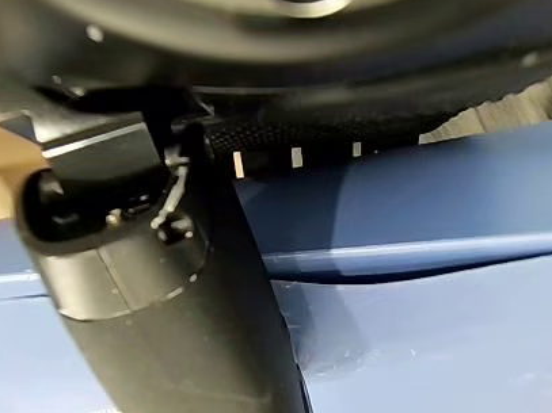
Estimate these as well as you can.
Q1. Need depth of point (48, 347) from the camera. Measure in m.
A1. 0.085 metres

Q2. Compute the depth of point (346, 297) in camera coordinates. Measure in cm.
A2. 7.7 centimetres

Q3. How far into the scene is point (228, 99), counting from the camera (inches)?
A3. 2.3 inches

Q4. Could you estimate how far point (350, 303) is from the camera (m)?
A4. 0.078 metres

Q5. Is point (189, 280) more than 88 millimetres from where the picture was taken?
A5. No

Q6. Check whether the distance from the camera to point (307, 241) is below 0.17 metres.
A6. Yes

